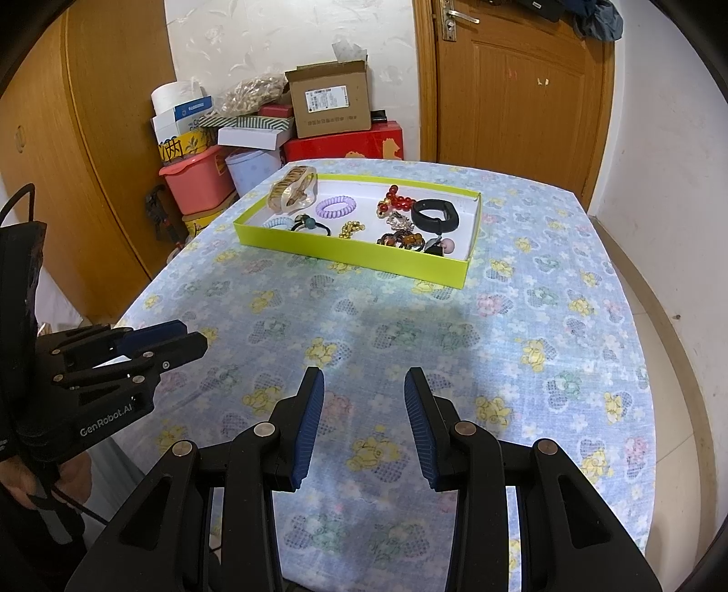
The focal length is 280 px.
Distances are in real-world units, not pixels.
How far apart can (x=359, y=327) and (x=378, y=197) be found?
22.5 centimetres

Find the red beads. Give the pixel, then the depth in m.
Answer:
[396, 201], 0.350 m

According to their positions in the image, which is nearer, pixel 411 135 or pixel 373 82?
pixel 373 82

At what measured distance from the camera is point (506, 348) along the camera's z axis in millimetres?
202

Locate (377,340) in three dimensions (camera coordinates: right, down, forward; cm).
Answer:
(1.3, 2.7, 22.1)

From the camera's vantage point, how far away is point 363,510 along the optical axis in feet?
0.445

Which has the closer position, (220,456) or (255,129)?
(220,456)

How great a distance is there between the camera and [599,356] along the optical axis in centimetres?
17.9

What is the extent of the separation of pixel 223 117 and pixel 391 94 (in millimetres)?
599

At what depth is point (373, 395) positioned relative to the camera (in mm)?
189

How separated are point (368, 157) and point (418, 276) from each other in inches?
30.06

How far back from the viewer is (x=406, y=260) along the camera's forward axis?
0.820 ft

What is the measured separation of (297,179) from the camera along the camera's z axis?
354 mm

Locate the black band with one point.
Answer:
(434,214)

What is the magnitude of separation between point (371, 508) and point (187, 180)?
1.006 meters

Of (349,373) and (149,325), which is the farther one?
(149,325)

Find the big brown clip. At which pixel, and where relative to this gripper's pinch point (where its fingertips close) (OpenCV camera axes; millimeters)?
(293, 189), offset (-95, -194, 221)

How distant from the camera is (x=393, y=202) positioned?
351 millimetres

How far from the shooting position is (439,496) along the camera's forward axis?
137 mm

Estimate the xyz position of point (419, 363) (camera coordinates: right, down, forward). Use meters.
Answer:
(0.043, 0.043, 0.203)
